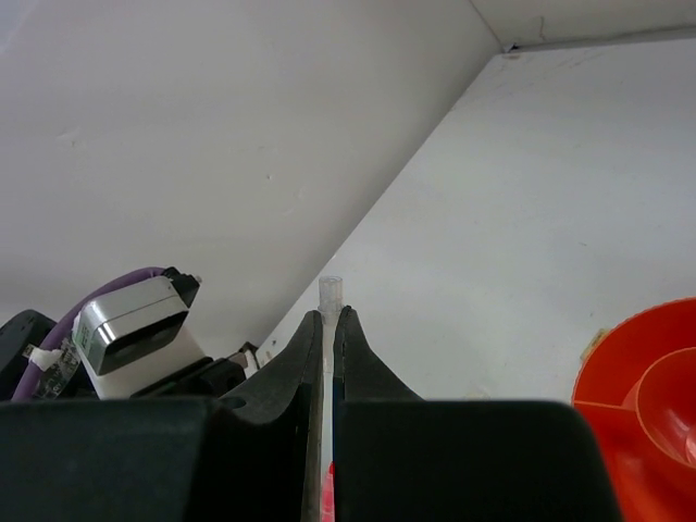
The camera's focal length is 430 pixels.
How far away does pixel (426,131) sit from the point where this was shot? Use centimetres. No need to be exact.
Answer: ~79 centimetres.
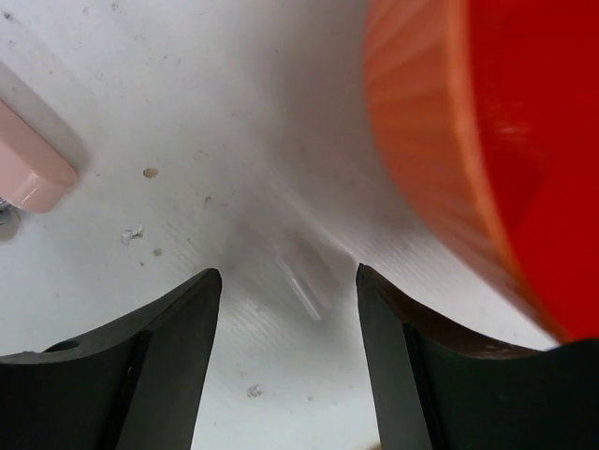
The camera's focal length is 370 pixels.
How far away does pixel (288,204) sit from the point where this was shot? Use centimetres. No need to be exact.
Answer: ~15 centimetres.
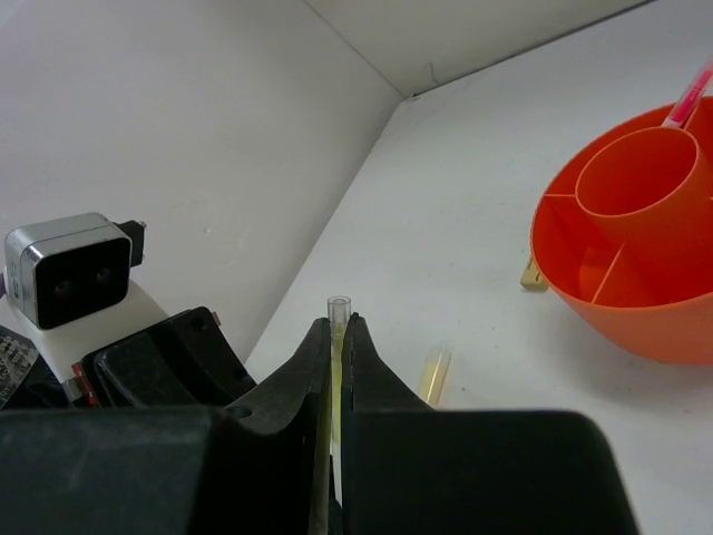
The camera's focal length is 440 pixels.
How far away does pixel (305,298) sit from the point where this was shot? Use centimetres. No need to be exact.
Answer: ~72 centimetres.
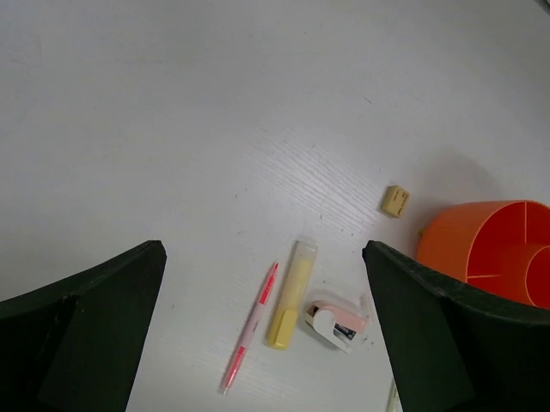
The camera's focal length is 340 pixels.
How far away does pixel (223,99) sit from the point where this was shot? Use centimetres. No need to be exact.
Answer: ~35 centimetres.
